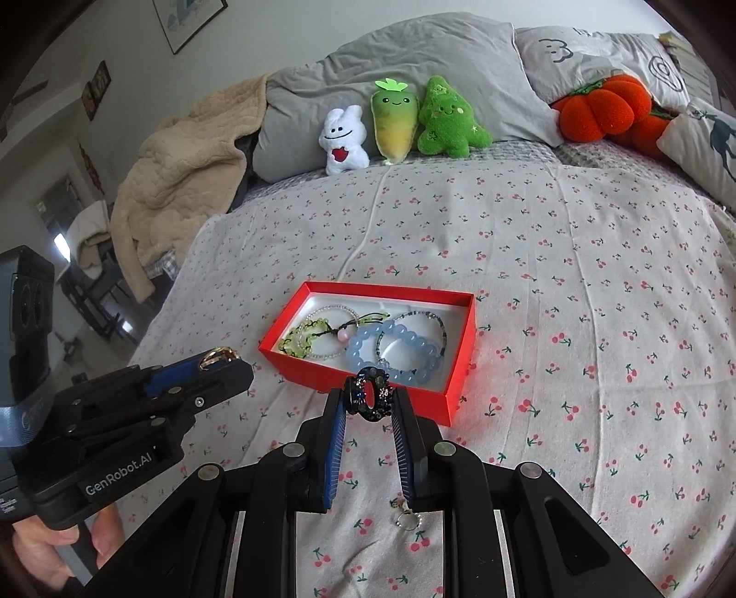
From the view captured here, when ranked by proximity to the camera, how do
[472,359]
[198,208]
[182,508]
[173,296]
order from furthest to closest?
[198,208]
[173,296]
[472,359]
[182,508]

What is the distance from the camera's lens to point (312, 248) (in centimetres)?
43.8

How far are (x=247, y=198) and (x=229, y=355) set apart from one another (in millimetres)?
881

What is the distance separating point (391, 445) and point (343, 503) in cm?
6.0

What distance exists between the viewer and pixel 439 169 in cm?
41.2

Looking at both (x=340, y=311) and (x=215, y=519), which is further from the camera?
(x=340, y=311)

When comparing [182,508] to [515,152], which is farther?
[515,152]

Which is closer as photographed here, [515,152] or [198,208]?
[515,152]

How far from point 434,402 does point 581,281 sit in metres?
0.218

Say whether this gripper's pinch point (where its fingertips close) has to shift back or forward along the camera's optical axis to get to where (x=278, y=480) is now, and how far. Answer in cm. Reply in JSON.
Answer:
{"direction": "back", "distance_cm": 6.5}

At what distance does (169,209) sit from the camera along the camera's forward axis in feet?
2.770

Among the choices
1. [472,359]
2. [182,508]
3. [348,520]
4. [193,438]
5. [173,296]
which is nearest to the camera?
[182,508]

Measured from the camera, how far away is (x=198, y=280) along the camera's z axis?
0.589 meters

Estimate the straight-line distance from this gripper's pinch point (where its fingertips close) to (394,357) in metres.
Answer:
0.100

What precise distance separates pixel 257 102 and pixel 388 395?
1085 mm

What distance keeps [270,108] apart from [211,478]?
1.025 metres

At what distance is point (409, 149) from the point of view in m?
0.559

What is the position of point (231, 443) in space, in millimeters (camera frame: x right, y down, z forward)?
(-141, 122, 246)

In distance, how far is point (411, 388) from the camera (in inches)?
6.98

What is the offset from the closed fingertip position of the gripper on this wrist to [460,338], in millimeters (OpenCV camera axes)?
(68, -25, 81)

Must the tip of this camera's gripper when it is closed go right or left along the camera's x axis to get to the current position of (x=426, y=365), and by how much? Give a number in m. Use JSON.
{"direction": "right", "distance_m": 0.041}

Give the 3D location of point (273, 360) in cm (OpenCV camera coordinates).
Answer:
(-9.0, 3.4, 25.5)

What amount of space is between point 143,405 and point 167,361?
1.237ft

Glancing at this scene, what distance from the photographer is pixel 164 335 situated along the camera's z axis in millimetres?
456

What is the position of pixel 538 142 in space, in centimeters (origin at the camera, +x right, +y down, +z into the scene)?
(43.5, -46.6, 52.2)

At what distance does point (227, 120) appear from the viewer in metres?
0.758

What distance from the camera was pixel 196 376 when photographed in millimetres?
122
